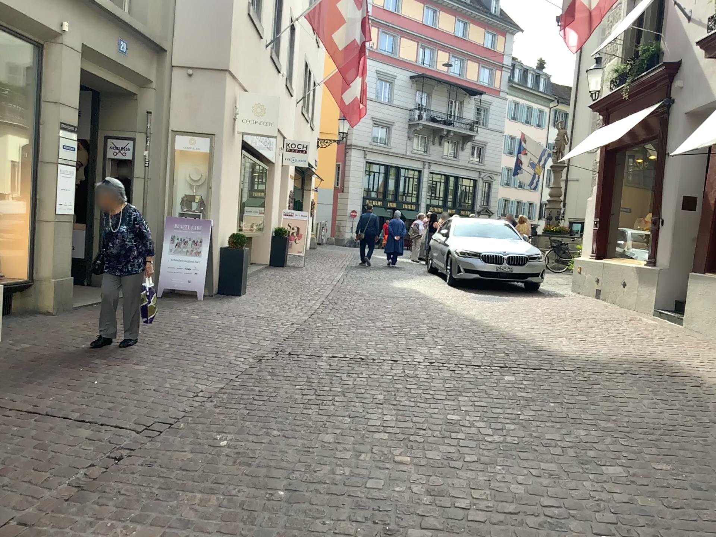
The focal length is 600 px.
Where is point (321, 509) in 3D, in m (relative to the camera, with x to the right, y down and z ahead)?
(-0.14, 1.06, 2.63)

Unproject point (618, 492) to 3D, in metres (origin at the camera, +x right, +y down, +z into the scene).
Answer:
(1.28, 1.08, 2.87)

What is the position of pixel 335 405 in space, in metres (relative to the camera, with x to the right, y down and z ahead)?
(-0.11, 0.94, 4.08)

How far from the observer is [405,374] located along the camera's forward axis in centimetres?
491

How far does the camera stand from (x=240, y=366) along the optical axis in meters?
5.00

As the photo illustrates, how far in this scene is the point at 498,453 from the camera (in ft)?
10.9

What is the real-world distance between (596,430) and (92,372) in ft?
11.7

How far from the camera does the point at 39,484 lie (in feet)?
9.16

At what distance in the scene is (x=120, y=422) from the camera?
361 cm

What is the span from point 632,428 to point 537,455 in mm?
876

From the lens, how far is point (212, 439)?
3414mm

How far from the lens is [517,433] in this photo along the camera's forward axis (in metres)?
3.62

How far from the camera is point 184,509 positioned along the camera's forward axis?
262 centimetres

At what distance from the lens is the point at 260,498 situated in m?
2.73
